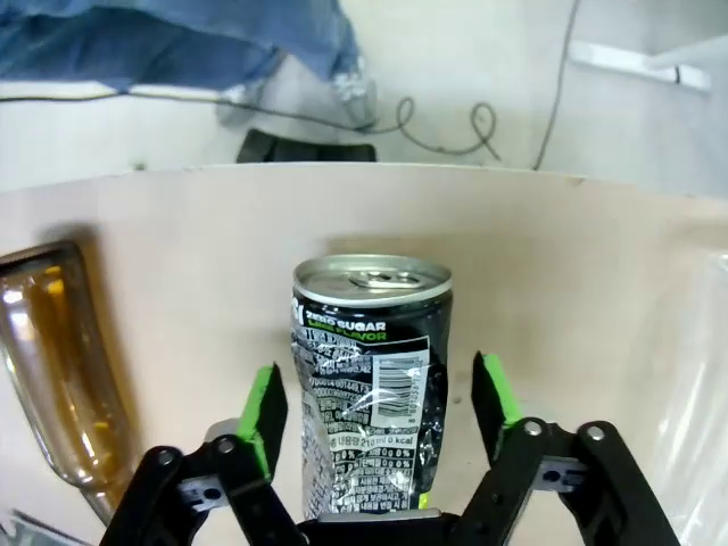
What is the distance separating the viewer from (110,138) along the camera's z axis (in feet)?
3.15

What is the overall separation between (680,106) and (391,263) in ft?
3.73

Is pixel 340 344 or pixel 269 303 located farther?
pixel 269 303

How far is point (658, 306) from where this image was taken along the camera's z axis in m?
0.15

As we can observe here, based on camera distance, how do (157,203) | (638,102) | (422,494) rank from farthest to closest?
(638,102), (157,203), (422,494)

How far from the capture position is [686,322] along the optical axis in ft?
0.49

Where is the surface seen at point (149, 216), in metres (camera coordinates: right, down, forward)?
(-0.091, -0.027, 0.159)

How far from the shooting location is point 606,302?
0.495ft

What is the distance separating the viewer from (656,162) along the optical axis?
0.83m

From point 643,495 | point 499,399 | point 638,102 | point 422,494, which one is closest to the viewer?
point 643,495

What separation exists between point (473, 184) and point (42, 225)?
0.676ft

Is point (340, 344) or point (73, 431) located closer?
point (340, 344)

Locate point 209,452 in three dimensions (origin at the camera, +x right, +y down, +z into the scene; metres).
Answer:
(-0.039, 0.044, 0.095)

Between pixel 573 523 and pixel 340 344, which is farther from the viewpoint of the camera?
pixel 573 523

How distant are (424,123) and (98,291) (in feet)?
2.76

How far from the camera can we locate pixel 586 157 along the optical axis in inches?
33.76

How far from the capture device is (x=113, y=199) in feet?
0.52

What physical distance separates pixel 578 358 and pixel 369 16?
91.7cm

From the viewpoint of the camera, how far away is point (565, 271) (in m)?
0.15

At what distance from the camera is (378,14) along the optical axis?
0.81 m

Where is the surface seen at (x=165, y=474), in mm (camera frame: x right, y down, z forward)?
(-49, 48, 87)

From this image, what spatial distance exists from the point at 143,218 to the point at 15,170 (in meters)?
1.42

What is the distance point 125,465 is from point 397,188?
18.7cm
